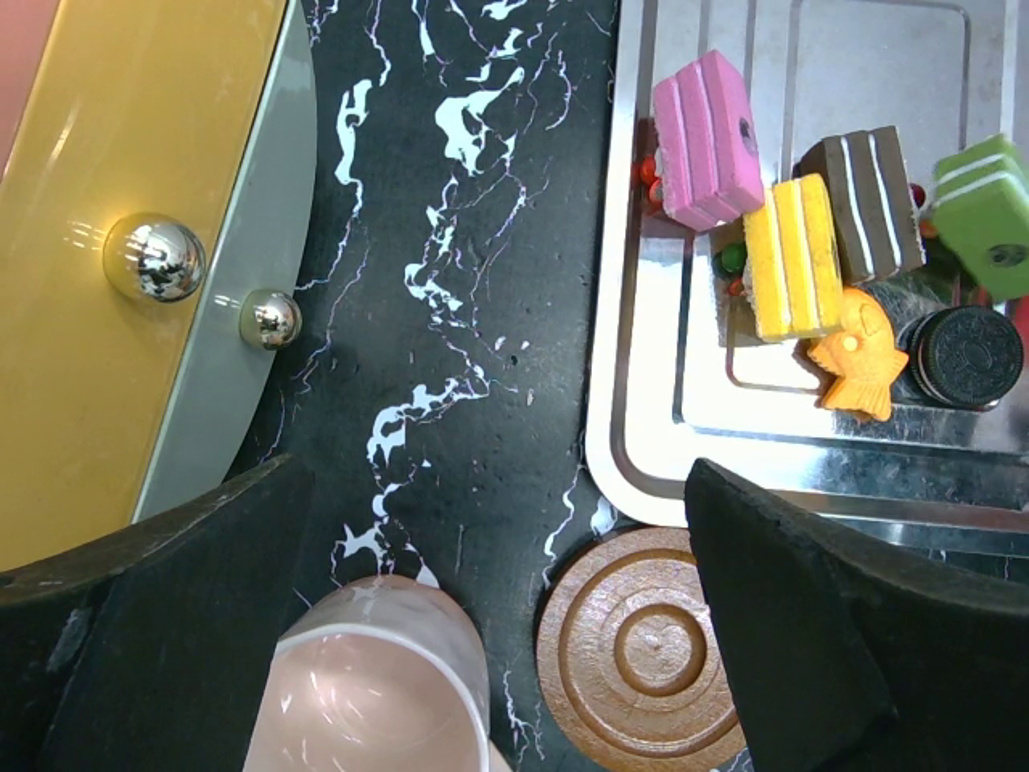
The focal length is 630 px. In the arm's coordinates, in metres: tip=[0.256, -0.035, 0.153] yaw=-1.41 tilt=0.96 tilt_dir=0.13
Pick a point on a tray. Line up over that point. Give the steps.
Tray: pixel (684, 390)
Going straight down, the gripper lands at: (491, 458)
Gap right in the picture: about 0.089 m
Gap up in the picture: about 0.031 m
Picture right, in the arm's axes = (cos(yaw), sin(yaw)) = (cos(-1.41), sin(-1.41)) = (0.160, -0.987)
Picture up, in the arm's axes = (-sin(yaw), cos(yaw)) = (0.987, 0.160)
Move = gap right * picture right + gap up * picture up = 0.089 * (0.160, -0.987) + 0.031 * (0.987, 0.160) = (0.045, -0.083) m
New position = tip + move = (0.256, -0.035) + (0.045, -0.083) = (0.301, -0.118) m
Length of the move = sqrt(0.045^2 + (-0.083)^2) = 0.094 m
Lined up to begin with (within 0.02 m)? 0.094 >= 0.02, so no
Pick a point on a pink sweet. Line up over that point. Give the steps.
Pink sweet: pixel (713, 185)
Going straight down, the gripper lands at: (491, 458)
Gap right in the picture: about 0.089 m
Gap up in the picture: about 0.110 m
Picture right, in the arm's axes = (cos(yaw), sin(yaw)) = (cos(-1.41), sin(-1.41)) = (0.160, -0.987)
Picture up, in the arm's axes = (-sin(yaw), cos(yaw)) = (0.987, 0.160)
Move = gap right * picture right + gap up * picture up = 0.089 * (0.160, -0.987) + 0.110 * (0.987, 0.160) = (0.123, -0.070) m
New position = tip + move = (0.256, -0.035) + (0.123, -0.070) = (0.379, -0.105) m
Length of the move = sqrt(0.123^2 + (-0.070)^2) = 0.142 m
Lined up to begin with (within 0.02 m)? 0.142 >= 0.02, so no
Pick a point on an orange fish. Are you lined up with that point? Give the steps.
Orange fish: pixel (859, 354)
Going straight down, the gripper lands at: (491, 458)
Gap right in the picture: about 0.162 m
Gap up in the picture: about 0.046 m
Picture right, in the arm's axes = (cos(yaw), sin(yaw)) = (cos(-1.41), sin(-1.41)) = (0.160, -0.987)
Picture up, in the arm's axes = (-sin(yaw), cos(yaw)) = (0.987, 0.160)
Move = gap right * picture right + gap up * picture up = 0.162 * (0.160, -0.987) + 0.046 * (0.987, 0.160) = (0.071, -0.153) m
New position = tip + move = (0.256, -0.035) + (0.071, -0.153) = (0.327, -0.188) m
Length of the move = sqrt(0.071^2 + (-0.153)^2) = 0.169 m
Lined up (within 0.02 m)? 0.169 >= 0.02, so no
